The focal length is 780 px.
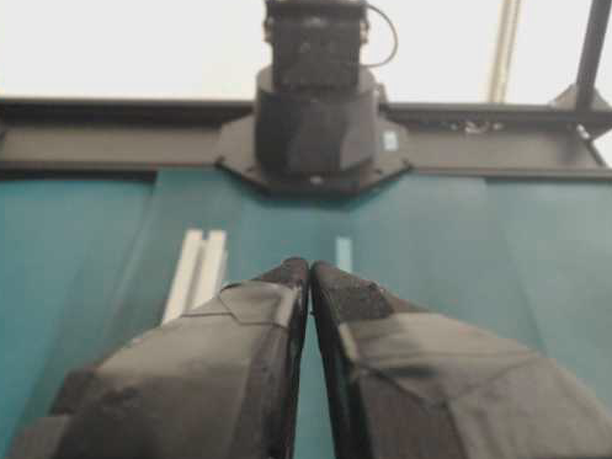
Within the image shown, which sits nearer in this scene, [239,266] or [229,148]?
[239,266]

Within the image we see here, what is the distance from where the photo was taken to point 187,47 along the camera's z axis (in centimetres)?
125.4

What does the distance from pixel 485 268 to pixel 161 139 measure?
1.290 ft

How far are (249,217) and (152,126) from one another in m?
0.24

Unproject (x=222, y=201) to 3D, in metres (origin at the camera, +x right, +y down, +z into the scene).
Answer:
(-0.077, -0.026, 0.728)

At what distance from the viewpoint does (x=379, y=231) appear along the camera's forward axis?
679mm

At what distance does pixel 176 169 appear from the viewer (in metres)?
0.78

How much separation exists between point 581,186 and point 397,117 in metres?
0.23

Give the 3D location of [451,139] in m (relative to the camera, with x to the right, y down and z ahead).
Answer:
(0.159, -0.099, 0.857)

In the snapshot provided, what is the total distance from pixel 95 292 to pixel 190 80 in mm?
738

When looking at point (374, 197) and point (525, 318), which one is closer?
point (525, 318)

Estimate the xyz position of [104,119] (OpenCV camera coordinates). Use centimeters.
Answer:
(-22.9, -12.4, 89.4)

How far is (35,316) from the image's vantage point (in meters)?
0.58

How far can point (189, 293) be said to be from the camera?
23.03 inches

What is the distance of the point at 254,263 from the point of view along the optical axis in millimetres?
634

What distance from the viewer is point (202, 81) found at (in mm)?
1281

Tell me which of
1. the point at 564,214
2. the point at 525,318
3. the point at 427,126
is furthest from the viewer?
the point at 427,126

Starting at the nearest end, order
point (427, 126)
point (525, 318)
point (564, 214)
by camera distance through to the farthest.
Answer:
point (525, 318) → point (564, 214) → point (427, 126)

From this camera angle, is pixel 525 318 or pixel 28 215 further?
pixel 28 215

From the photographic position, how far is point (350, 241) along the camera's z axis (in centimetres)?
66.3

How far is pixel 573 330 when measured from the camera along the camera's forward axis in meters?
0.56

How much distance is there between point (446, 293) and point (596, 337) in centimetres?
11.3

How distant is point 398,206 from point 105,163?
29.5 cm
